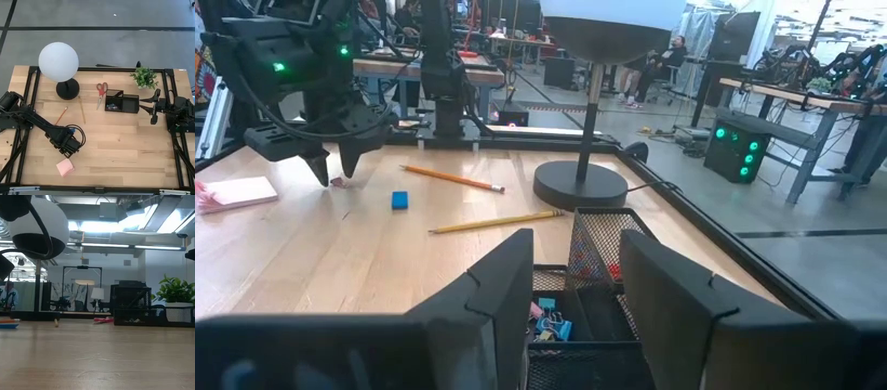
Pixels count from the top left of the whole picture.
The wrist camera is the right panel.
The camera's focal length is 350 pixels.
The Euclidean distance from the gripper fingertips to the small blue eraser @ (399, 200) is 423 millimetres.
